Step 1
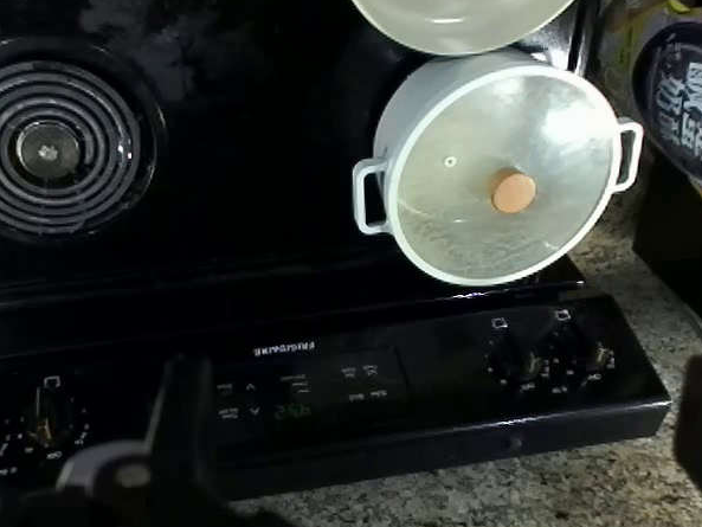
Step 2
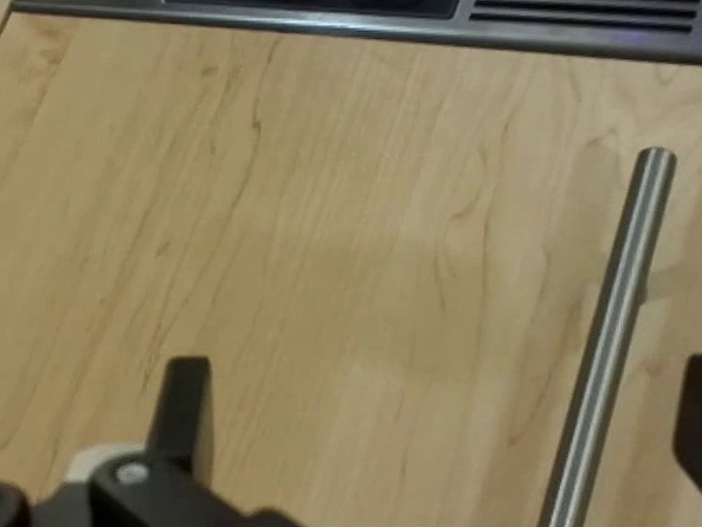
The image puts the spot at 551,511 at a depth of 25 cm.
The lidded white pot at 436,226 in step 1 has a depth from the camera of 89 cm.
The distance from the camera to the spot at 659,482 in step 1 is 93 cm.
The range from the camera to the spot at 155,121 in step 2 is 40 cm.
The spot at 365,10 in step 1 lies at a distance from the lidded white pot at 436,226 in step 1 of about 22 cm.
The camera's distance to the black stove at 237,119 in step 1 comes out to 88 cm.
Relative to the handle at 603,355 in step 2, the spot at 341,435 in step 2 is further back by 4 cm.
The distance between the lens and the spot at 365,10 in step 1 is 80 cm.
